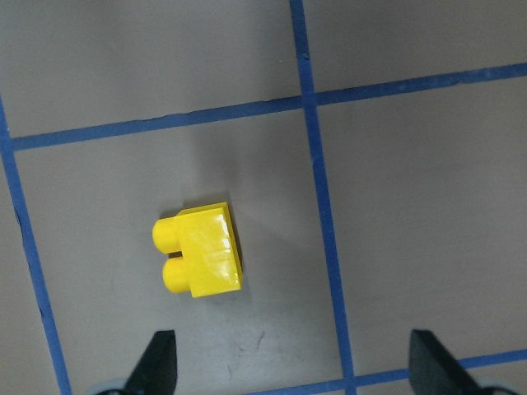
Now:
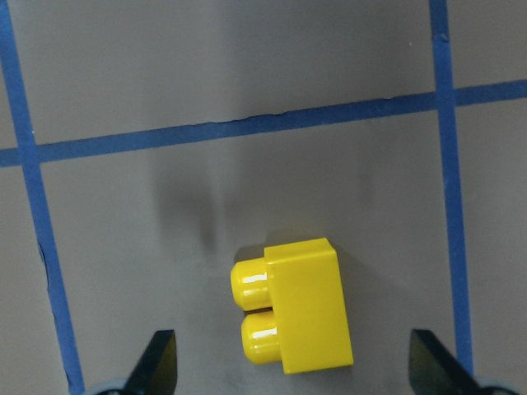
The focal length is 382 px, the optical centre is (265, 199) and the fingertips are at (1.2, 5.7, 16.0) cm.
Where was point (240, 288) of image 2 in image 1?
[160, 238]
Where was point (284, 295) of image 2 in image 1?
[190, 242]
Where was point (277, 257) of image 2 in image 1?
[185, 216]
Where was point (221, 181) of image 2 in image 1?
[146, 162]
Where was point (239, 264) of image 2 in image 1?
[159, 221]
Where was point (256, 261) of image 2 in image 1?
[170, 218]
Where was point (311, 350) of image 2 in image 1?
[211, 281]
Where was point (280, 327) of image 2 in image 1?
[187, 265]
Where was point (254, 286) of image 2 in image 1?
[169, 237]
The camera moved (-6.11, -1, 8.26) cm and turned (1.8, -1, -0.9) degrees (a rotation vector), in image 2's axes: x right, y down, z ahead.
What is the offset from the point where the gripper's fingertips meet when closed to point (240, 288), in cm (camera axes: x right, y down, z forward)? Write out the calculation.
Same point in image 1: (160, 238)
Lens distortion: small
With the camera's turn undone = (160, 238) rotated by (-1.8, 1, 0.9) degrees = (166, 248)
Shift in x = 166 − 240 = -74 px
Pixels from centre = 166 − 265 = -99 px
Depth = (focal length × move right − pixels from centre × move ahead) / shift = (382 × (-6.11) − (-99) × 8.26) / (-74) = (-2334.02 − (-817.74)) / (-74) = -1516.28 / (-74) = 20.5 cm
Right of the camera = (x − centre x) × depth / focal length = (240 − 265) × 20.5 / 382 = -1.3 cm
Down from the camera = (y − centre y) × depth / focal length = (288 − 199) × 20.5 / 382 = 4.8 cm
Offset = (right, down, depth) − fingertips = (-1.3, 4.8, 20.5) − (1.2, 5.7, 16.0) = (-2.5, -0.9, 4.5) cm
Between the fingers? no
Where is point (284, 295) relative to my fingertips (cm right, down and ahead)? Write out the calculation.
Same point in image 1: (190, 242)
Lens distortion: small
With the camera's turn undone = (190, 242) rotated by (-1.8, 1, 0.9) degrees = (196, 253)
Shift in x = 196 − 284 = -88 px
Pixels from centre = 196 − 265 = -69 px
Depth = (focal length × move right − pixels from centre × move ahead) / shift = (382 × (-6.11) − (-69) × 8.26) / (-88) = (-2334.02 − (-569.94)) / (-88) = -1764.08 / (-88) = 20.0 cm
Right of the camera = (x − centre x) × depth / focal length = (284 − 265) × 20.0 / 382 = 1.0 cm
Down from the camera = (y − centre y) × depth / focal length = (295 − 199) × 20.0 / 382 = 5.0 cm
Offset = (right, down, depth) − fingertips = (1.0, 5.0, 20.0) − (1.2, 5.7, 16.0) = (-0.2, -0.7, 4.0) cm
Between the fingers? no
